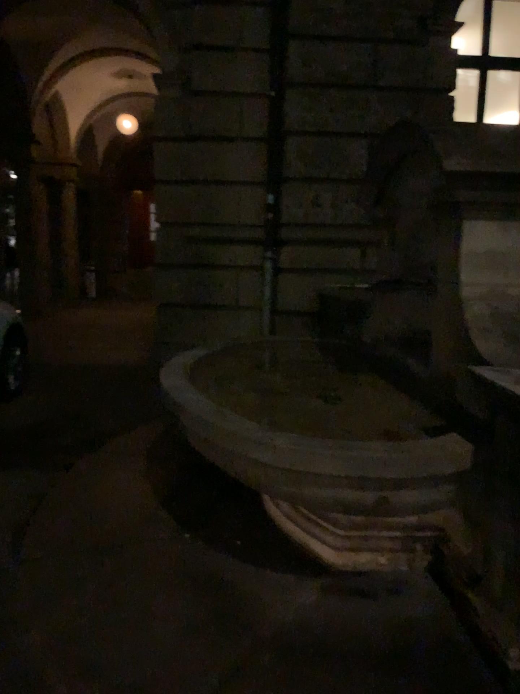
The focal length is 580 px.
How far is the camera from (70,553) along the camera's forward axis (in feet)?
9.23

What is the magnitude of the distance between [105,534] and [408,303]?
7.26ft

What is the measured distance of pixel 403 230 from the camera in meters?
3.80

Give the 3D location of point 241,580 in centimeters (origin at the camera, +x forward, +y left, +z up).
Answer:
(264, 8, -109)

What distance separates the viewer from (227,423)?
94.3 inches

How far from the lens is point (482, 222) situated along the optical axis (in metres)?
2.70

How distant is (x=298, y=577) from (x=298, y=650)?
1.57 ft

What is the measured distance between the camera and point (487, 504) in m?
2.38

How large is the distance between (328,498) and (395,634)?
0.61 m

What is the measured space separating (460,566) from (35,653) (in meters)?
1.83

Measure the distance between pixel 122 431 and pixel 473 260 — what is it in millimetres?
3144

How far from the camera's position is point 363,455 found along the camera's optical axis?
2.05 metres

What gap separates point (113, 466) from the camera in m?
3.96

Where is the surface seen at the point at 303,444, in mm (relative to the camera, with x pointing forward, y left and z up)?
(2135, -163, -386)

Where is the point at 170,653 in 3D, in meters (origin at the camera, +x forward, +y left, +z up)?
(2.16, 0.33, -1.17)

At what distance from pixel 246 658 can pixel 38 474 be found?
2.18 m

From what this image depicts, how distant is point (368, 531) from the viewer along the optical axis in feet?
9.28

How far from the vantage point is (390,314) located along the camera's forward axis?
4027mm
